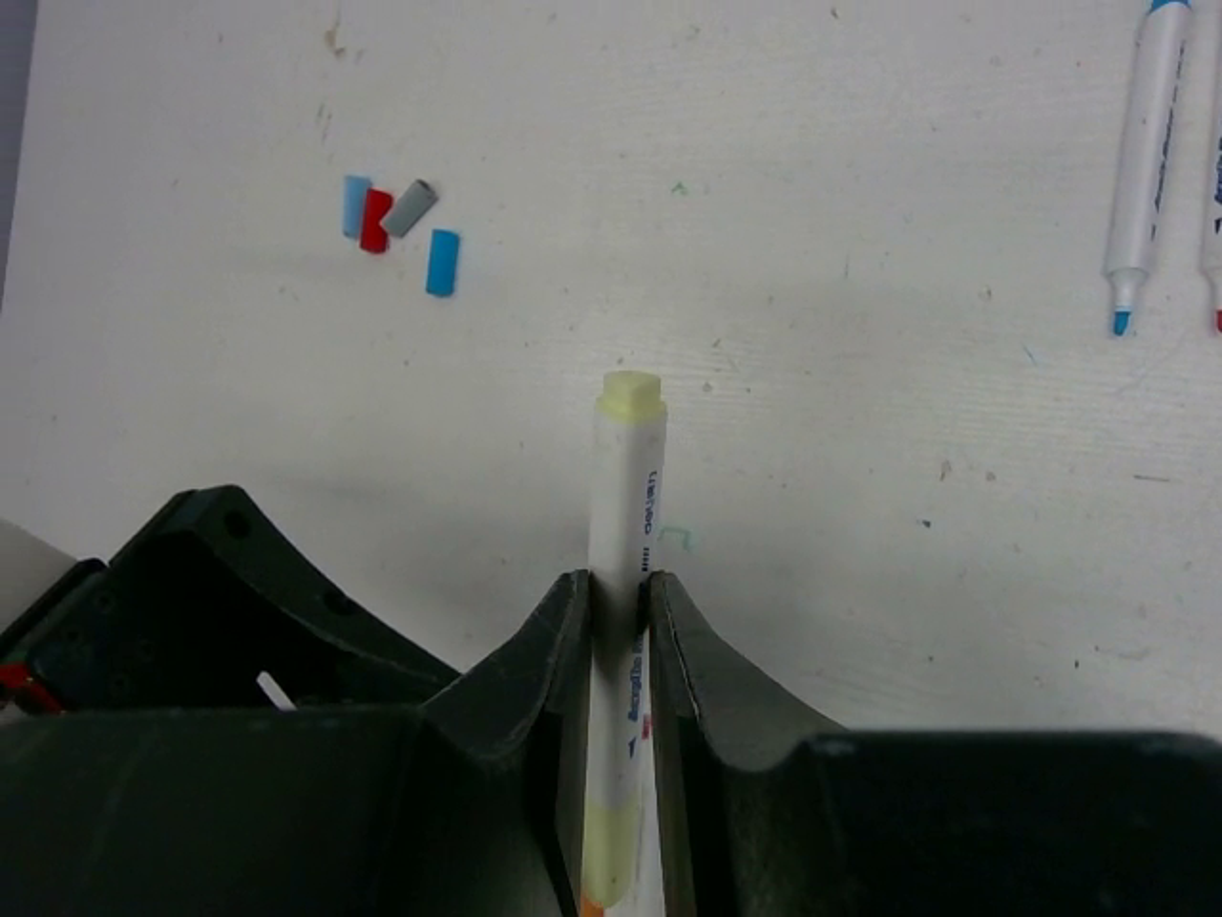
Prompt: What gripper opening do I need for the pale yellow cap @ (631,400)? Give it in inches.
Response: about 0.4 inches

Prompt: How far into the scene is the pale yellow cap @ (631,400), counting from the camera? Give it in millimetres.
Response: about 129 millimetres

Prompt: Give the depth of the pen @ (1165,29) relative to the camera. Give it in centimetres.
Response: about 24.2 centimetres

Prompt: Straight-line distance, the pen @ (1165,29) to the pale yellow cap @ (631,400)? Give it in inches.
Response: about 9.7 inches

